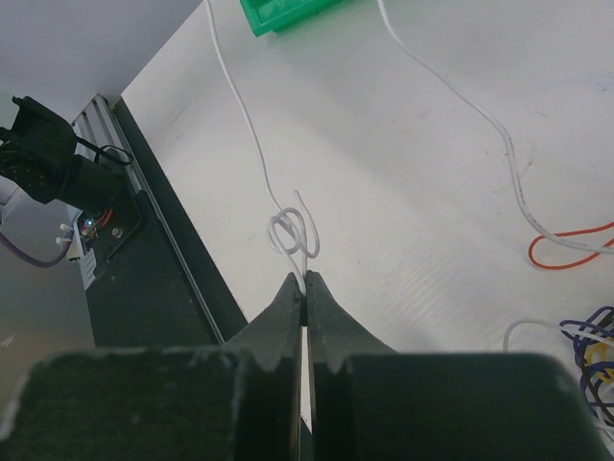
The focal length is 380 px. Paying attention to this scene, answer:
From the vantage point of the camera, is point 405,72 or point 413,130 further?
point 405,72

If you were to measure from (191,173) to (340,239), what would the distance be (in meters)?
0.229

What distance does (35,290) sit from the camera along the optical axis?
1.723 feet

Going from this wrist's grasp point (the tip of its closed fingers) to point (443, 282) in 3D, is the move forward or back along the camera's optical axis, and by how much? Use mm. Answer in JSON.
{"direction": "forward", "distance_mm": 99}

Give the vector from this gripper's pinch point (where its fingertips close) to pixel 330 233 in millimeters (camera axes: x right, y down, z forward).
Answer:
(20, -19, 159)

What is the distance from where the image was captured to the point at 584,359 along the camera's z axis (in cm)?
19.4

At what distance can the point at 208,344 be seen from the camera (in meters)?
0.322

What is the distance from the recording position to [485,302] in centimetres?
23.0

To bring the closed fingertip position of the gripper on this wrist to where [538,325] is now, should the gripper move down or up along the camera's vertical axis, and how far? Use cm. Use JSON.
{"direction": "down", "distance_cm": 3.4}

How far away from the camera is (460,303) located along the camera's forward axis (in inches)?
9.36

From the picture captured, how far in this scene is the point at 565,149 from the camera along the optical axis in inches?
9.50

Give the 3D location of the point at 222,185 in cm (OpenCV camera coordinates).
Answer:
(-9.3, -5.4, 40.4)

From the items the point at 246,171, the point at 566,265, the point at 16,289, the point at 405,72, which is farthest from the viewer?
the point at 16,289

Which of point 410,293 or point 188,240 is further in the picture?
point 188,240

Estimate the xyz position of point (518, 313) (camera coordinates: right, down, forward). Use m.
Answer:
(0.124, 0.046, 0.219)

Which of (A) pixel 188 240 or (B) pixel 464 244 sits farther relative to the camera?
(A) pixel 188 240

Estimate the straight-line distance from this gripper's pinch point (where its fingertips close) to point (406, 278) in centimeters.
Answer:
13.3

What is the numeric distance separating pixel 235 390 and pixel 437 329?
230 millimetres

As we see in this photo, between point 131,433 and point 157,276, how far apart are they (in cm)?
39.3

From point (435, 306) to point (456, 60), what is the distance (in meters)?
0.211

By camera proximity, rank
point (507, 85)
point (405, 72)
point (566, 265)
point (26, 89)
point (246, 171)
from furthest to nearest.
point (26, 89), point (246, 171), point (405, 72), point (507, 85), point (566, 265)

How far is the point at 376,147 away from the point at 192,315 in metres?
0.225

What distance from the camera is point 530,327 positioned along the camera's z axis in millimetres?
214

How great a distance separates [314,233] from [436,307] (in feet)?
0.362

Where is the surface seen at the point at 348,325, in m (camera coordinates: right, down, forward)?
(0.010, 0.022, 0.092)

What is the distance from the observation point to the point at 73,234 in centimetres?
53.4

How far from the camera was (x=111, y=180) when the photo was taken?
1.568ft
